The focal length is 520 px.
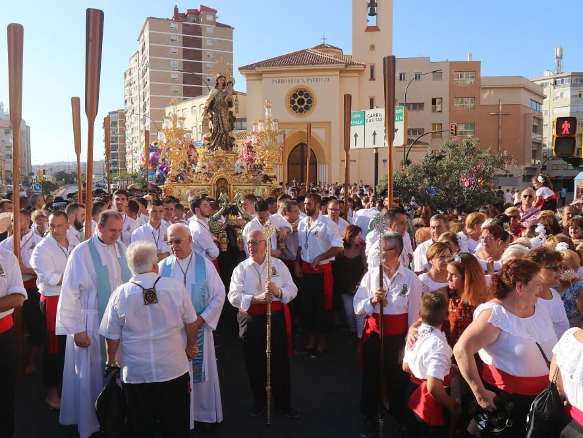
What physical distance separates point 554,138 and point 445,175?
2948mm

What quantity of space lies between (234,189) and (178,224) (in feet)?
33.6

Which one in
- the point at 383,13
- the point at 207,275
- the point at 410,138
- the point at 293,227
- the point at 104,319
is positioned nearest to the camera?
the point at 104,319

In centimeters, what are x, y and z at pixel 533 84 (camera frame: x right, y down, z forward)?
(2516, -1395, 5367)

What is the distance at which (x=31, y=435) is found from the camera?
15.6 ft

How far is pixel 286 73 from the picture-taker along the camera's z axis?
35.4 meters

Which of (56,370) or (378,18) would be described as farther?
(378,18)

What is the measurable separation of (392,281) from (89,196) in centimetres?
313

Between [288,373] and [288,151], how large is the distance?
32.3 metres

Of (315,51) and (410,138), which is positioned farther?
(410,138)

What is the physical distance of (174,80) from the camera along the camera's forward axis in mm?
72270

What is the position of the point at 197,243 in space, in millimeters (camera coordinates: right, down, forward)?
(-1257, 330, 6975)

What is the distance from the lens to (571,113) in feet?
231

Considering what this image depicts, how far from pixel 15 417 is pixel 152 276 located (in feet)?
8.71

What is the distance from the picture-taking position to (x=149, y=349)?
149 inches

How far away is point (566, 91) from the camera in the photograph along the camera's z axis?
71.5 meters

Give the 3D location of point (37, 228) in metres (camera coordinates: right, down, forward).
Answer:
(-3.23, 0.12, 6.69)

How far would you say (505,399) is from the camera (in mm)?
3346

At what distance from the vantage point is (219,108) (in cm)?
1537

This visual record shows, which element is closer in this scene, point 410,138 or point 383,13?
point 383,13

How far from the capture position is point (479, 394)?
3.28m

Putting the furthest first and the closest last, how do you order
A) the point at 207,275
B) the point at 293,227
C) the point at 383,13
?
the point at 383,13
the point at 293,227
the point at 207,275

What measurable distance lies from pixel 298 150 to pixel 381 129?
74.6 ft
